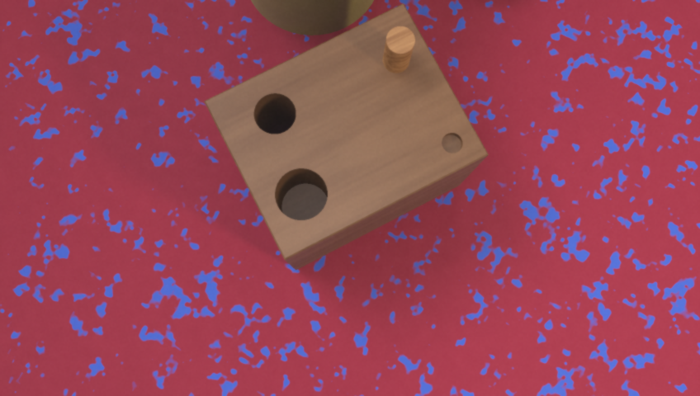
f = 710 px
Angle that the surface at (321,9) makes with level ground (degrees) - 87 degrees
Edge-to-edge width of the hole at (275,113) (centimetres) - 1.6 centimetres
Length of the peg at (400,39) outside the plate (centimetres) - 2.0 centimetres
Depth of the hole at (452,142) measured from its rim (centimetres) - 0.3 centimetres
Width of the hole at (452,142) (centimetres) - 0.8 centimetres
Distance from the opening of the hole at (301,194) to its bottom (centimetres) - 3.2 centimetres
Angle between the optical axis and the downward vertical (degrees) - 9 degrees
